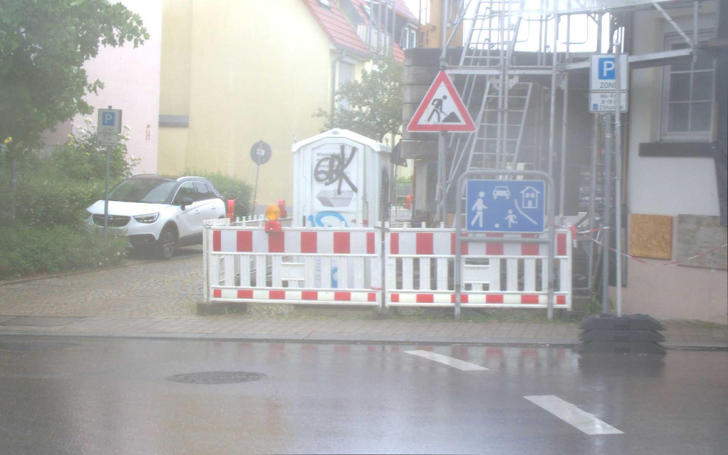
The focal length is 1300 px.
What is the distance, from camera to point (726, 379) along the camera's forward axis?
14388 mm

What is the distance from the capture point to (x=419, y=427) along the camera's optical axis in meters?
8.54

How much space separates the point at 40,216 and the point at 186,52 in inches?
794

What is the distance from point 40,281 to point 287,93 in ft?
71.8

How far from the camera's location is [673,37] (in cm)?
1543

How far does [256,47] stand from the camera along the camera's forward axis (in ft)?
135

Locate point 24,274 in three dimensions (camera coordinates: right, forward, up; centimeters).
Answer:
(-521, 2004, -79)

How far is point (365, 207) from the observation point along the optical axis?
15965mm

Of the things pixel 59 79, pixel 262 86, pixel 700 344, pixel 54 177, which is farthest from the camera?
pixel 262 86

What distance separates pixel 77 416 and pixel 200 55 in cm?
3502

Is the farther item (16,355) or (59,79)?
(59,79)

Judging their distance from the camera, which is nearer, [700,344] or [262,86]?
[700,344]

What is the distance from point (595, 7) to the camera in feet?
48.5

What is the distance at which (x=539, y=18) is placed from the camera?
1545cm

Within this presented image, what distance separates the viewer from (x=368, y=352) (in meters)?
15.2

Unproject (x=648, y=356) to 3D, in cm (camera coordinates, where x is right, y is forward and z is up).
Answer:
(272, 1230, -126)

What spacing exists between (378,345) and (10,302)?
604 cm

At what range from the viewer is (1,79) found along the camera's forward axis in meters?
21.5

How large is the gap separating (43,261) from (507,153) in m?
7.49

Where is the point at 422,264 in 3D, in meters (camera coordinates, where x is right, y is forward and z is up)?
(0.87, 18.50, -0.59)

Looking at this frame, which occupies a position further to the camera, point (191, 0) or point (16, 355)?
point (191, 0)

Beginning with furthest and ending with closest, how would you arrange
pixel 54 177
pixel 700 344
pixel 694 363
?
pixel 54 177, pixel 694 363, pixel 700 344

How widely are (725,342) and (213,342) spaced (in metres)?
5.27
